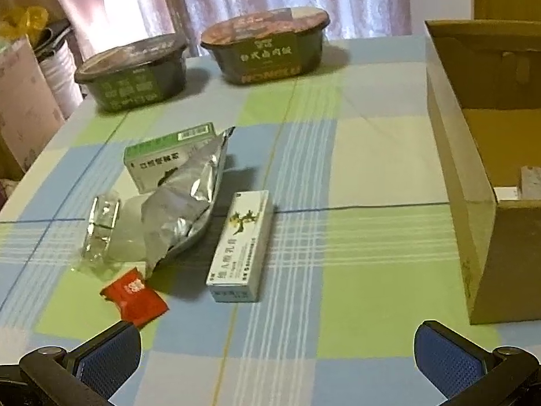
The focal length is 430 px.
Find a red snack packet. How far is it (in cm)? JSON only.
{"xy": [137, 301], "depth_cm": 38.9}
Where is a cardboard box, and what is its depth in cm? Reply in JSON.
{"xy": [150, 160], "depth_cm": 50.6}
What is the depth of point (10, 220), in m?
0.553
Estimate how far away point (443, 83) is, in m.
0.381
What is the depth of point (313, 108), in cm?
60.6
